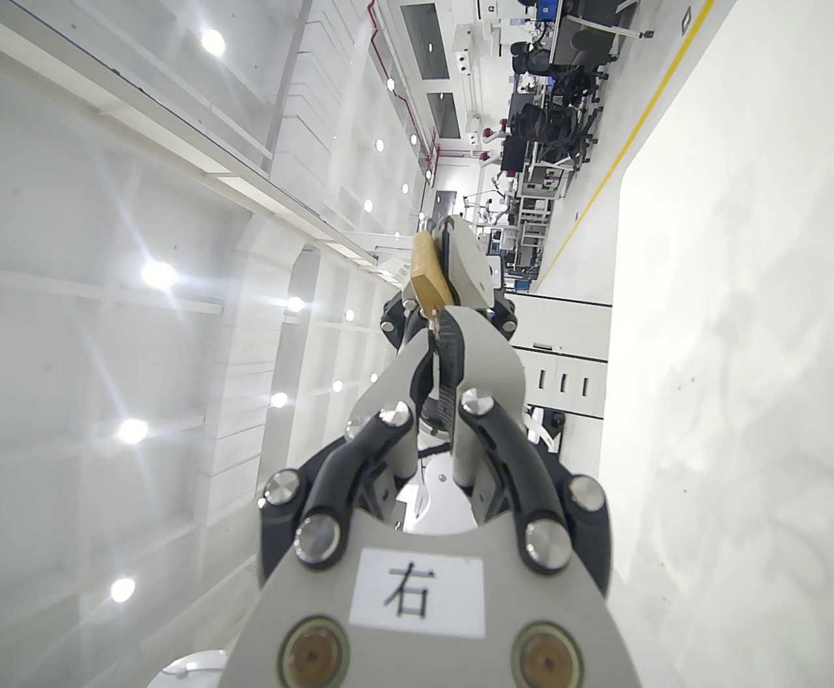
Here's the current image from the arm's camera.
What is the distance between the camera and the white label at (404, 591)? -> 0.050 m
